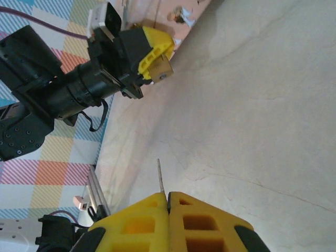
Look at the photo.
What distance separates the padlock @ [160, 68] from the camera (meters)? I'd say 0.265 m.
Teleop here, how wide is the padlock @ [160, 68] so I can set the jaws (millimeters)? Maybe 30 mm.
